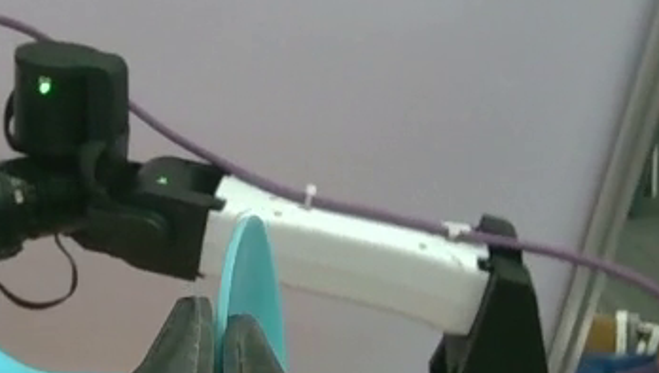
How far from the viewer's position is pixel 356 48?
2.591 ft

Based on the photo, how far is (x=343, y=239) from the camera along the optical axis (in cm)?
51.4

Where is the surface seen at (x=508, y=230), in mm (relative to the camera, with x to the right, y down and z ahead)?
(115, 29, 555)

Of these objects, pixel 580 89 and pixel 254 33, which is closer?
pixel 254 33

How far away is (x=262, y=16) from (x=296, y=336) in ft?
1.202

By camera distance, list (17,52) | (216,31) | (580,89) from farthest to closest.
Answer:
1. (580,89)
2. (216,31)
3. (17,52)

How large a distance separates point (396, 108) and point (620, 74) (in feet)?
0.708

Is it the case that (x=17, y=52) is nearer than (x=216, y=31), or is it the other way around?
(x=17, y=52)

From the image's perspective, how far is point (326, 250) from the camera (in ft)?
1.693

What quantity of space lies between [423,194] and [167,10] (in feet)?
1.045

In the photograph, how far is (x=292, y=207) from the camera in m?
0.530

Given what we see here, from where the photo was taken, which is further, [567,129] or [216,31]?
[567,129]

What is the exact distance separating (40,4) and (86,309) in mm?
338

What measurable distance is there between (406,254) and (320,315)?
42.3 cm

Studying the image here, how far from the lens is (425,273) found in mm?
514

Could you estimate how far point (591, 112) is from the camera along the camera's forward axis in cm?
84.8

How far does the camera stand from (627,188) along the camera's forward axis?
0.857m

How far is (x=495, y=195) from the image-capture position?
0.874 metres

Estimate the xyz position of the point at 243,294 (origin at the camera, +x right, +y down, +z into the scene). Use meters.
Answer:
(-0.016, 0.020, 0.152)

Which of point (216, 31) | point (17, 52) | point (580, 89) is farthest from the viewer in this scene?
point (580, 89)

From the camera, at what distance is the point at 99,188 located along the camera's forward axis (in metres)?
0.510

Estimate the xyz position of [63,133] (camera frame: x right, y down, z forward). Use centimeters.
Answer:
(-16.7, -3.3, 49.6)

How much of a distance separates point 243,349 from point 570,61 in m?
0.760
